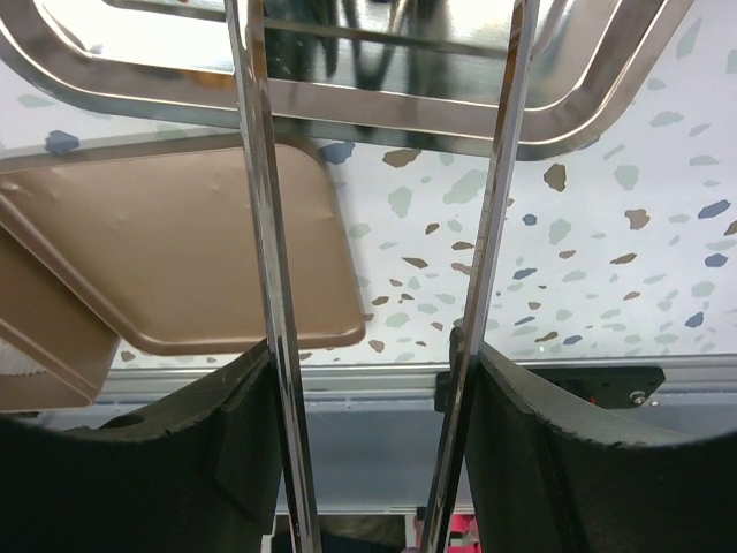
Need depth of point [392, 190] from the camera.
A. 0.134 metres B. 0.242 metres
B
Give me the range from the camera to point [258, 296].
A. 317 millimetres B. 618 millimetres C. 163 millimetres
A
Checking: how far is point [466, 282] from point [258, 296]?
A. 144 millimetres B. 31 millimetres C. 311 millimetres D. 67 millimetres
A
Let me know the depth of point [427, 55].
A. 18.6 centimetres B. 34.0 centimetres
A
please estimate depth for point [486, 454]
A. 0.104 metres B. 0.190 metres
A
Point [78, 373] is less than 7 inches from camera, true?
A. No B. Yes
A
